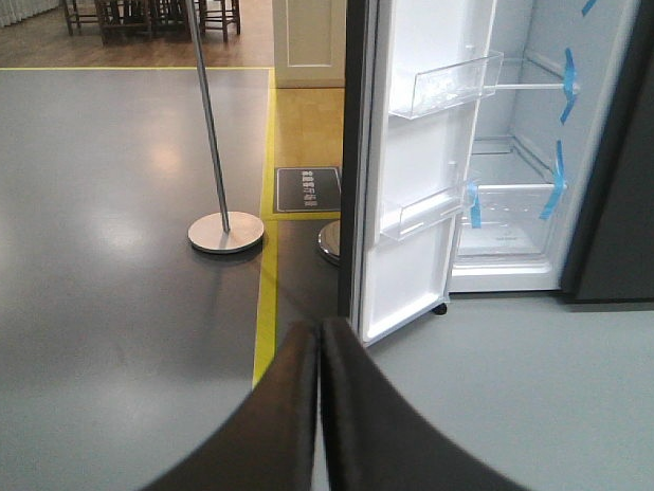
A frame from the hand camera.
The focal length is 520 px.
**Question:** Which is at a greater distance from the camera, point x=93, y=132 or point x=605, y=280?
[A] point x=605, y=280
[B] point x=93, y=132
**Answer:** B

**Question:** What's the z-distance of point x=452, y=363 from the camera?
[A] 0.22 metres
[B] 0.40 metres
[C] 1.36 metres
[D] 0.74 metres
**Answer:** C

**Question:** What is the true 3D distance from point x=605, y=280 to point x=501, y=37?
[A] 3.27 metres
[B] 0.80 metres
[C] 1.61 metres
**Answer:** B

